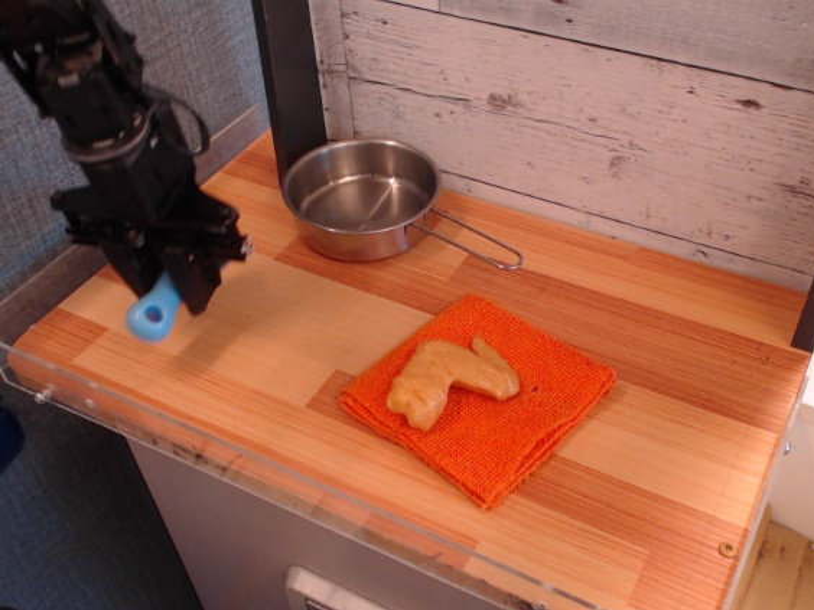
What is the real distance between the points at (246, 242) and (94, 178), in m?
0.075
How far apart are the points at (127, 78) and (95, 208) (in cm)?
8.2
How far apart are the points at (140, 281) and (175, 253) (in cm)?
4.0
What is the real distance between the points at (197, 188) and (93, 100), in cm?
7.1
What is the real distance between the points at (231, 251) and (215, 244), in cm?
0.8
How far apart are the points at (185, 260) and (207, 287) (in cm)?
3.8
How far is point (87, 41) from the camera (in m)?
0.383
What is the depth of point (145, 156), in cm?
40.8
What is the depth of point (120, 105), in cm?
38.4
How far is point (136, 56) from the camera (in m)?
0.399
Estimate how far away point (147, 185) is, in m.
0.413
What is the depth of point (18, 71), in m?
0.364
